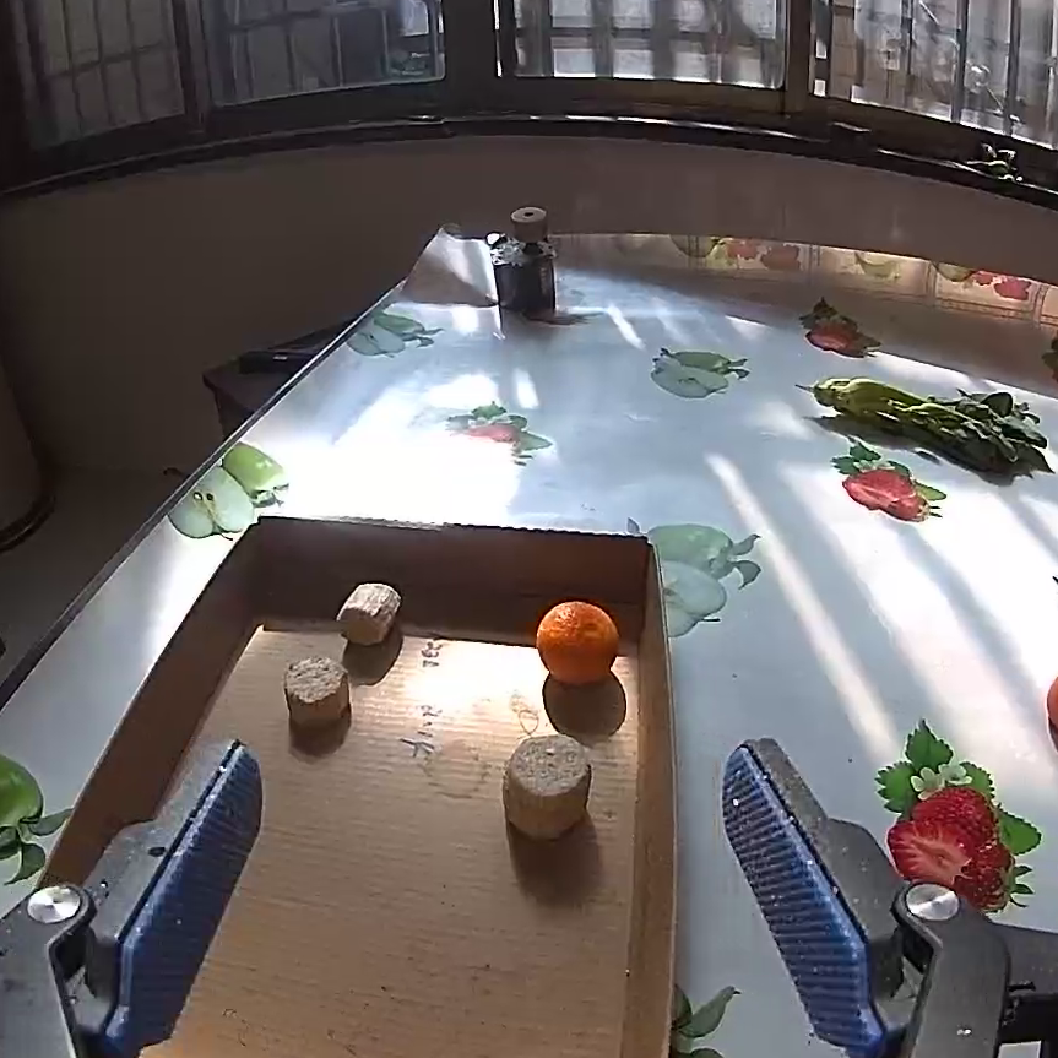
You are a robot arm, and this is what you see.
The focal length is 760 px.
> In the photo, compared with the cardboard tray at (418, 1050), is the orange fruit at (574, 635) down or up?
up
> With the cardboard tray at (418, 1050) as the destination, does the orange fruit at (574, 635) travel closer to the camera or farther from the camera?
closer
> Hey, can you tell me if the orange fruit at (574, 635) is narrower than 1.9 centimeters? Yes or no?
no
